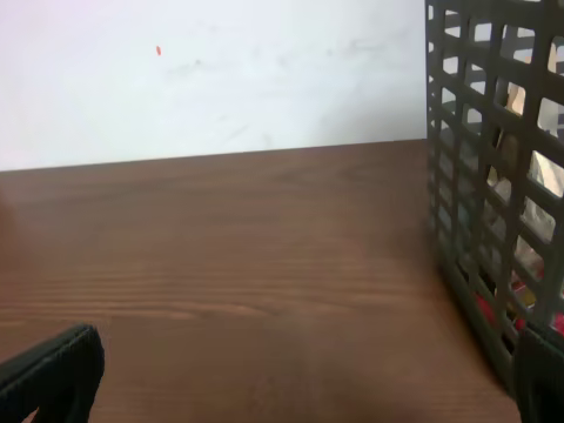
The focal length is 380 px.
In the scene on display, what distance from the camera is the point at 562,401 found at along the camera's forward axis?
5.9 centimetres

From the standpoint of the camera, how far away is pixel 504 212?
7.90 inches

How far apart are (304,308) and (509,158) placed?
0.199 m

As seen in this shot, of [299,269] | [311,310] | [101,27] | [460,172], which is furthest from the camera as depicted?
[101,27]

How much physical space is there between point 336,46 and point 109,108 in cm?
35.8

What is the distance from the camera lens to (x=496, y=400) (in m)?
0.243

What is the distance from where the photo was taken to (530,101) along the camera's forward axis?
159 mm

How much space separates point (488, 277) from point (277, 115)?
1.352ft

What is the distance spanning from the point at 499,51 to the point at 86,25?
552 millimetres

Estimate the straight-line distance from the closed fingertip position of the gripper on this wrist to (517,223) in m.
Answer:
0.155

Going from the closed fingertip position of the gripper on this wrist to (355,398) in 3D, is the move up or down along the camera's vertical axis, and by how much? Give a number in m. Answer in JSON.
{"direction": "down", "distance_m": 0.092}

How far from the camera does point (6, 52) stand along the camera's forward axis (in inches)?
21.93

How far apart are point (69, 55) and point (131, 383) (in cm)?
49.1

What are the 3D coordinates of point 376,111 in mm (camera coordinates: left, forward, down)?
(-145, 584, -154)

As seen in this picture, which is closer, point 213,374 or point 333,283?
point 213,374

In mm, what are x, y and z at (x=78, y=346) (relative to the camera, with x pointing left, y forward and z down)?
(50, 92, 33)

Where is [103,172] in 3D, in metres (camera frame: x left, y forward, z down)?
(0.287, 0.615, -0.064)

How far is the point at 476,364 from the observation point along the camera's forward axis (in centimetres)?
26.6

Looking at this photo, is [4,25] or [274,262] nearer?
[274,262]

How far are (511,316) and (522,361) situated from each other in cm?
17.6

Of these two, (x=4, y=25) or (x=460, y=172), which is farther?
(x=4, y=25)

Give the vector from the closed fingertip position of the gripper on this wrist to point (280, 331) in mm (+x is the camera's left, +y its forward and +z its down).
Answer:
(1, 215, 64)

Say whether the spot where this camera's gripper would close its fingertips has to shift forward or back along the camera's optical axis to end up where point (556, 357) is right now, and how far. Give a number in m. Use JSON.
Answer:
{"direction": "back", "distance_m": 0.032}

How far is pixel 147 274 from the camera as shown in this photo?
0.388 metres

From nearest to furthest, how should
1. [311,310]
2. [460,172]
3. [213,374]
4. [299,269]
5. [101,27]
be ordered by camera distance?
[460,172], [213,374], [311,310], [299,269], [101,27]

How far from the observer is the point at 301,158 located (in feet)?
1.918

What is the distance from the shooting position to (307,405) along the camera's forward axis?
0.254 metres
